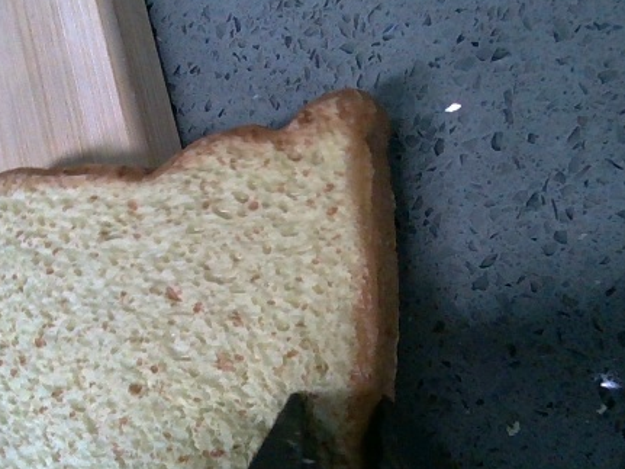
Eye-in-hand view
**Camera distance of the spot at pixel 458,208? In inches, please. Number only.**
4.0

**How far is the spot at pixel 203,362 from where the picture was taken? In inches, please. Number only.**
4.1

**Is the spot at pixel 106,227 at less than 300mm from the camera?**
yes

